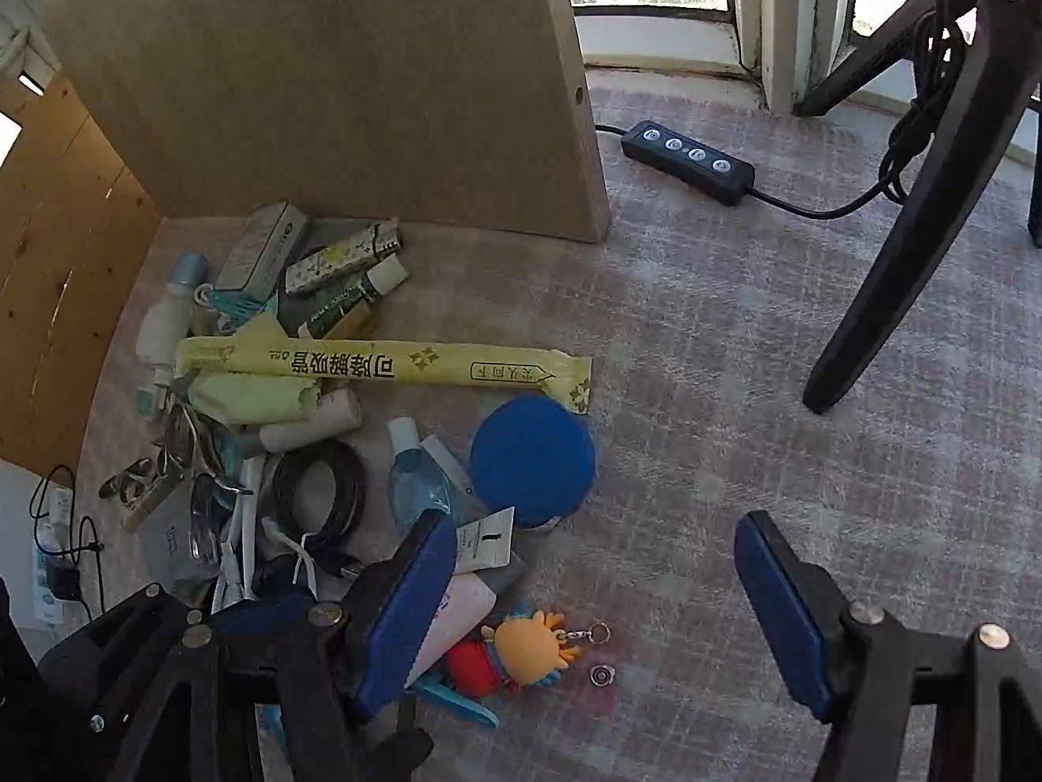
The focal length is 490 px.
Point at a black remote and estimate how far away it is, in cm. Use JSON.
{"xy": [712, 171], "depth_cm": 20.1}
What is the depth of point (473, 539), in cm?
17.3
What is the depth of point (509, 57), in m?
0.139
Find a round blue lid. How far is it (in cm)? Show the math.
Location: (533, 459)
Endpoints: (477, 432), (587, 491)
Size in the image = √((587 − 477)² + (491 − 432)²) = 125 px
Real size ≈ 5.0 cm
Depth = focal length × real size / size in the image = 490 × 5.0 / 125 = 19.6 cm
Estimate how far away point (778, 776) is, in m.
0.135
